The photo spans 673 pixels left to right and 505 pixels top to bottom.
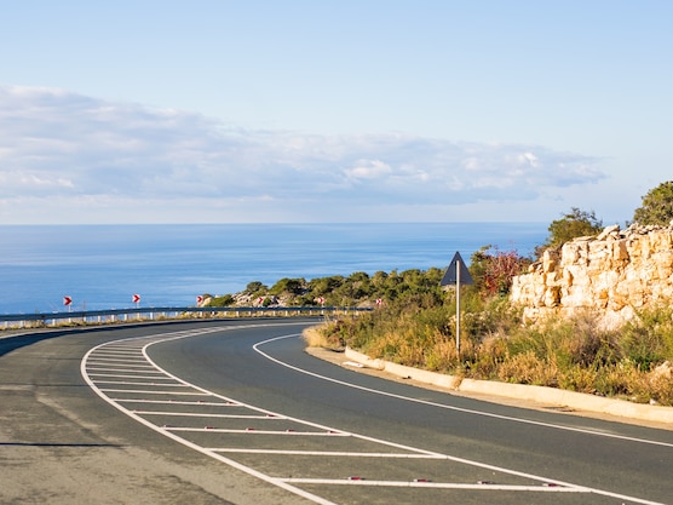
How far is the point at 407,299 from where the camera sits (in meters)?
31.8

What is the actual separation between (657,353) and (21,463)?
1265 cm

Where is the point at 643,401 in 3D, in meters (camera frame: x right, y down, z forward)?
(5.50, 2.67, 16.17)

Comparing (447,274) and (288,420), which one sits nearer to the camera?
(288,420)

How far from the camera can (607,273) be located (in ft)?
74.4

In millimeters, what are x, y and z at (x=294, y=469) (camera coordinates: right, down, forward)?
(-514, 2667, 11040)

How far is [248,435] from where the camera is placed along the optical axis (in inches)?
526

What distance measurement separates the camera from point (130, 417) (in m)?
14.9

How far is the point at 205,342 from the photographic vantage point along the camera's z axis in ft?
113

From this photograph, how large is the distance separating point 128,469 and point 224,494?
173 cm

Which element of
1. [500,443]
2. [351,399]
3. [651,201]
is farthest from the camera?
[651,201]

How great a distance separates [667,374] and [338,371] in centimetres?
932

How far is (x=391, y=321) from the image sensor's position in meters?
29.3

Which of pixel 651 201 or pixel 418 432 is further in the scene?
pixel 651 201

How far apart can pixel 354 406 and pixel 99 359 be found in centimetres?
1164

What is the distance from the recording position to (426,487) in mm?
10143

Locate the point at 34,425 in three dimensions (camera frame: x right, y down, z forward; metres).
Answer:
(-4.67, 2.68, 13.81)

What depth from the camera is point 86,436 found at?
13.0 m

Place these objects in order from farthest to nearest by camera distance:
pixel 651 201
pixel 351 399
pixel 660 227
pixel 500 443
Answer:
pixel 651 201 → pixel 660 227 → pixel 351 399 → pixel 500 443

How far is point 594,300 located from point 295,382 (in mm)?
8007

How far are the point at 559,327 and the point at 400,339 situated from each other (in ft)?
17.3

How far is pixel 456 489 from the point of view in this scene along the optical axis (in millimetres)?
10054
